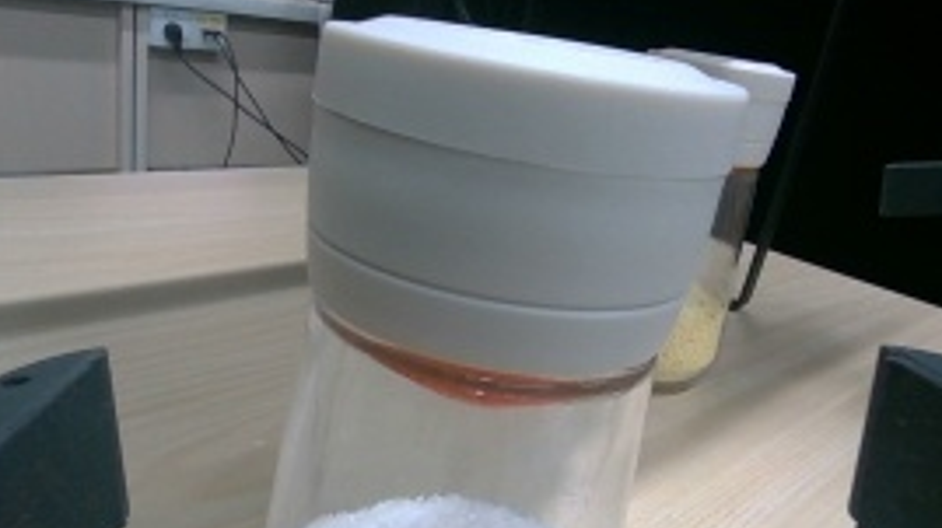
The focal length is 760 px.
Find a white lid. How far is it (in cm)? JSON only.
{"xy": [523, 152], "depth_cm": 10.3}
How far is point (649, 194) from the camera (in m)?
0.107
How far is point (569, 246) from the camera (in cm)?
10.8
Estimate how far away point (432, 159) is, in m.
0.107
